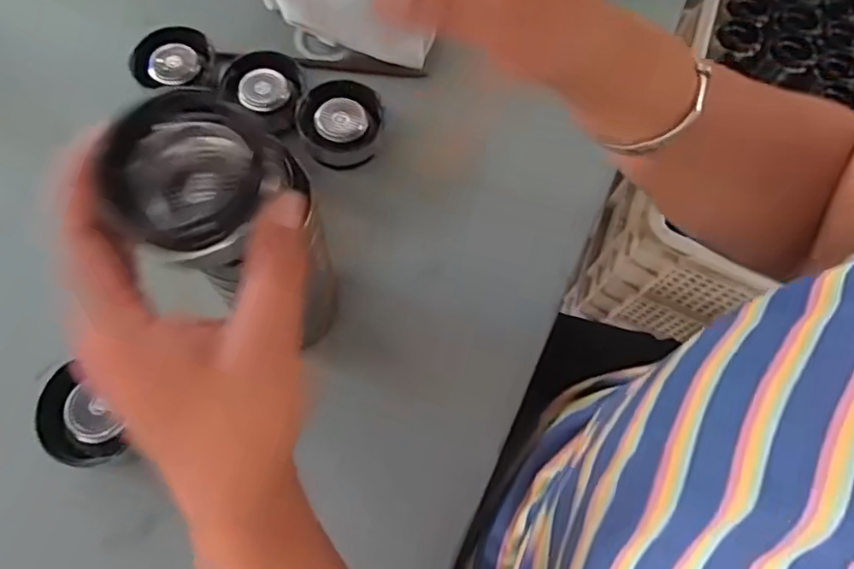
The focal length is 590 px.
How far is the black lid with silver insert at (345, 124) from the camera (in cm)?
46.6
